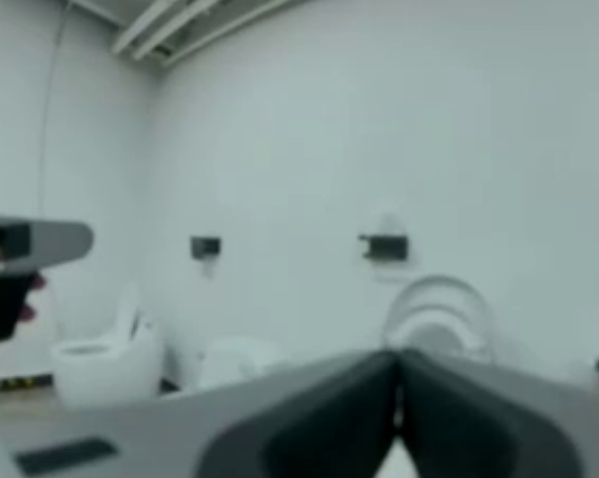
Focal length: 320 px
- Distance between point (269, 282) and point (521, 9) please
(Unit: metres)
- About 1.67 m.
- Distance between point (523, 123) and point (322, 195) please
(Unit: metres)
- About 0.89 m.
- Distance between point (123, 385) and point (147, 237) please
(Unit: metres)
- About 1.14 m.
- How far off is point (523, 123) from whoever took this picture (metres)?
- About 0.86 m.
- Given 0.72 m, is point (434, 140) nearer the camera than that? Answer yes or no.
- No.
